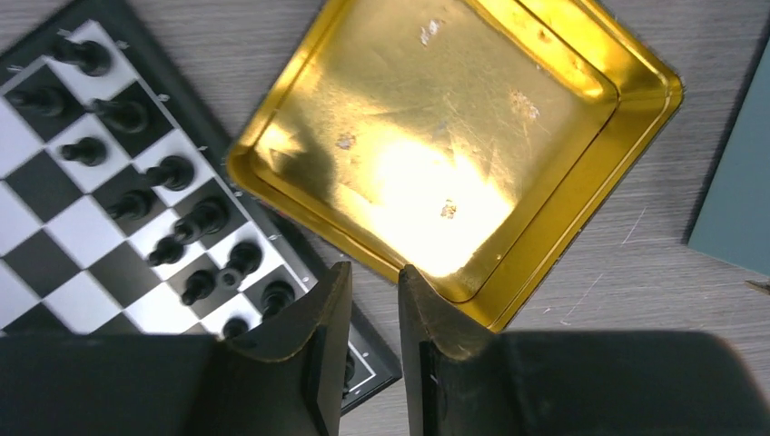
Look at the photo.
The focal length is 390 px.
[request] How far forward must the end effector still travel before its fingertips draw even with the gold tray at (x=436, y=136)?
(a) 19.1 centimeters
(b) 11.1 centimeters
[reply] b
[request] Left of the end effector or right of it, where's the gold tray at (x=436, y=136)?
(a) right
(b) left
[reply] a
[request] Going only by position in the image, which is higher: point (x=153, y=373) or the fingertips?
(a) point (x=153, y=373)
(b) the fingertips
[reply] b
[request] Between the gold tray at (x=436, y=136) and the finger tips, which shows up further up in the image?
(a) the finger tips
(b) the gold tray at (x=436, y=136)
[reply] b
